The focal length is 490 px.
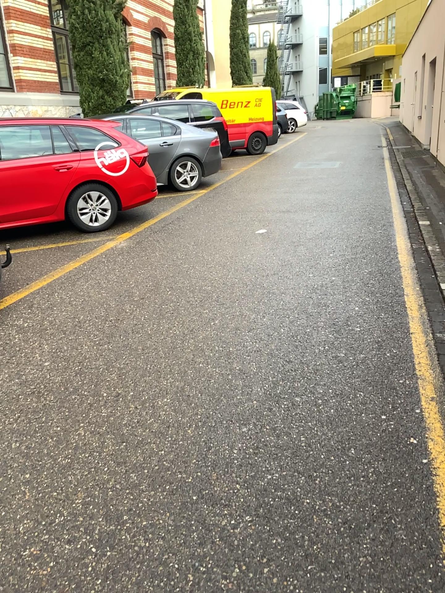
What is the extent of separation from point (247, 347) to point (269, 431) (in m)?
0.90

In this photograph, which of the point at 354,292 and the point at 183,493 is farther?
the point at 354,292

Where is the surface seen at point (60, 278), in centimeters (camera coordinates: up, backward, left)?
(12, -476, 156)

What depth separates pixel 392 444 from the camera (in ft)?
7.50

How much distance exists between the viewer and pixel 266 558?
1.75m

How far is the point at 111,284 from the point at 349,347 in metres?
2.32

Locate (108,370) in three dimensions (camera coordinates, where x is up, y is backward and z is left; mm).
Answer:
(-498, -3041, 694)

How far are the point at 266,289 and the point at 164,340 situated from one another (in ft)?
3.90

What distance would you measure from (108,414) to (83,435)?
194 mm

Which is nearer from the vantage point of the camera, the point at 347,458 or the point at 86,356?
the point at 347,458

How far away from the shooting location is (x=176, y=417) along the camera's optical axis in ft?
8.40

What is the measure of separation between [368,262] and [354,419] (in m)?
2.50

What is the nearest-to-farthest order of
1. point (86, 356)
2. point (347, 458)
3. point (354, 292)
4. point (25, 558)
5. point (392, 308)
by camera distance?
point (25, 558) < point (347, 458) < point (86, 356) < point (392, 308) < point (354, 292)

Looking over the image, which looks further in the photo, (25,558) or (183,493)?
(183,493)

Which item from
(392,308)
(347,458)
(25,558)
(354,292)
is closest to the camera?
(25,558)

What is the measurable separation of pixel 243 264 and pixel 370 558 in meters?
3.37

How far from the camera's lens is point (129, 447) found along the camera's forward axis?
234 centimetres

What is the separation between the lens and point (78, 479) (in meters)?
2.15

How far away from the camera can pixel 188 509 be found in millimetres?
1971

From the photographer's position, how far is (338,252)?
4992 millimetres

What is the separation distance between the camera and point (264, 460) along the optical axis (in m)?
2.22

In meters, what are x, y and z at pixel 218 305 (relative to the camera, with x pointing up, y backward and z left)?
(-0.13, -3.96, 0.03)

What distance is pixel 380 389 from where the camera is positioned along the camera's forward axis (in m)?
2.72
